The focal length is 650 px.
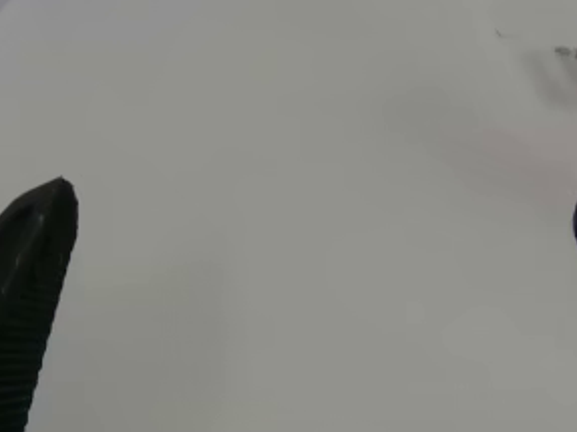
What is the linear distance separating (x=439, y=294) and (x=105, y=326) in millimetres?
155

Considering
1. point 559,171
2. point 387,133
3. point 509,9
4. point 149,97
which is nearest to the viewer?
point 559,171

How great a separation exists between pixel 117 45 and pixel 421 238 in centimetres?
28.8

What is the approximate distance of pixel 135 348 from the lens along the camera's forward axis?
0.930ft

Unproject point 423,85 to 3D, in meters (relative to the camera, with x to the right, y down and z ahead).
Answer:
(0.091, -0.088, 0.445)

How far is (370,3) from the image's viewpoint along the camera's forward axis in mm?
542

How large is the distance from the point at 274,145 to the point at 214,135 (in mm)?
39

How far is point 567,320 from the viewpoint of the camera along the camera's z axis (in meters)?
0.297

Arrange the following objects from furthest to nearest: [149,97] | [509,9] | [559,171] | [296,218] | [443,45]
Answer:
[509,9]
[443,45]
[149,97]
[559,171]
[296,218]

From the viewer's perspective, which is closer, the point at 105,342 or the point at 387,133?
the point at 105,342

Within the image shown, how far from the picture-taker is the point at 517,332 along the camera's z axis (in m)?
0.291

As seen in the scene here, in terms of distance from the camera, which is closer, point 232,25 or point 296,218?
point 296,218

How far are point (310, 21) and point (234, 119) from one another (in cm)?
14.7

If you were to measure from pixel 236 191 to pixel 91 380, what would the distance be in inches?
5.32

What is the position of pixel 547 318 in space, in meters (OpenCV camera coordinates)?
(0.117, 0.047, 0.297)

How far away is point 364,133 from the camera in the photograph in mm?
404

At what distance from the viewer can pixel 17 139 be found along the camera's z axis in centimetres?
39.9

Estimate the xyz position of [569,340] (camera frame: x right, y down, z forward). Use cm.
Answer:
(12.4, 5.5, 28.8)

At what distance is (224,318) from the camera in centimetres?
29.6

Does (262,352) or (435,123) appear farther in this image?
(435,123)

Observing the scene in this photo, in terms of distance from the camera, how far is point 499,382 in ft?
0.892

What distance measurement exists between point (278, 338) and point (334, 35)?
28.9 centimetres

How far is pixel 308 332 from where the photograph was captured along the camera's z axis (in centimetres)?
29.1
